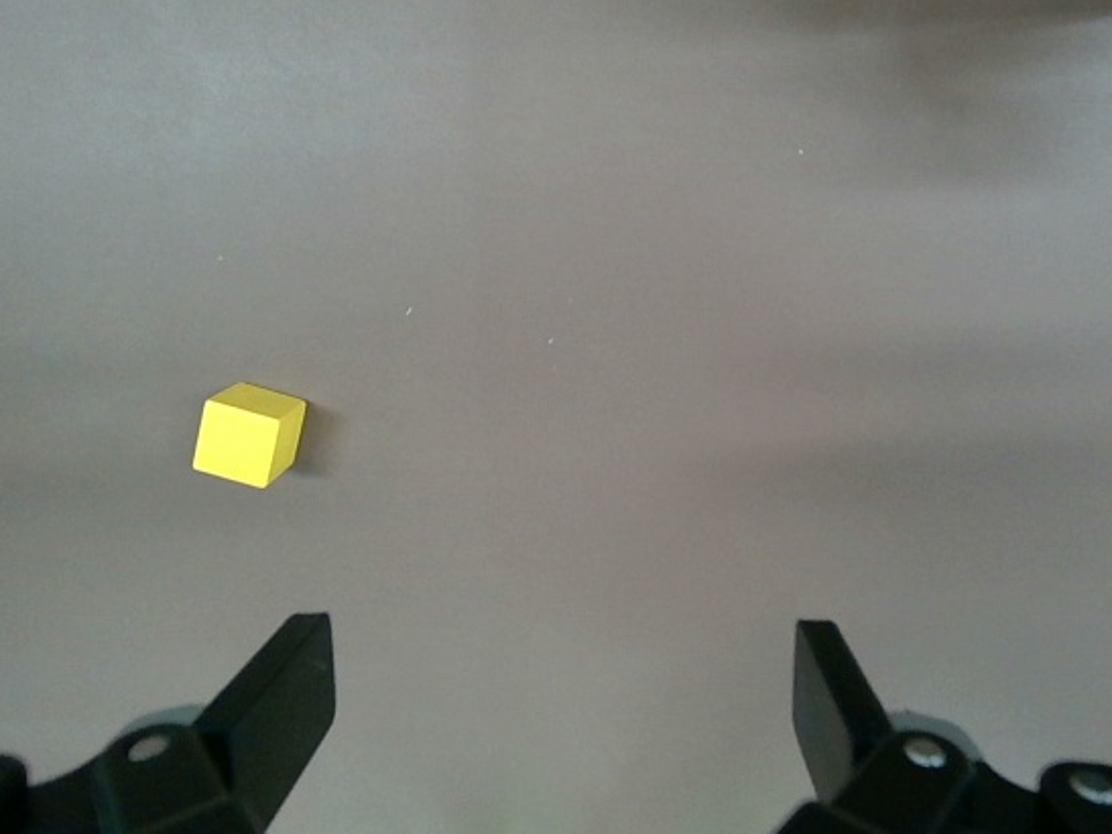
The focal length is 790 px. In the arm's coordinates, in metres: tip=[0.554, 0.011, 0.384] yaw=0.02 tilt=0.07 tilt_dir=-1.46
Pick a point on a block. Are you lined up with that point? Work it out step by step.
Block: at (249, 432)
Going straight down, the gripper lands at: (598, 337)
Gap right in the image ~ -0.225 m
Gap up in the image ~ -0.051 m
Image right, in the arm's axes = (cos(yaw), sin(yaw)) = (cos(0.02), sin(0.02)) = (1.000, 0.020)
Image up, in the arm's axes = (-sin(yaw), cos(yaw)) = (-0.020, 1.000)
Move = gap right * image right + gap up * image up = -0.225 * (1.000, 0.020) + (-0.051) * (-0.020, 1.000) = (-0.224, -0.055) m
New position = tip + move = (0.554, 0.011) + (-0.224, -0.055) = (0.330, -0.044) m
Length of the move = sqrt((-0.224)**2 + (-0.055)**2) = 0.231 m
Lined up (within 0.02 m)? 0.231 >= 0.02, so no
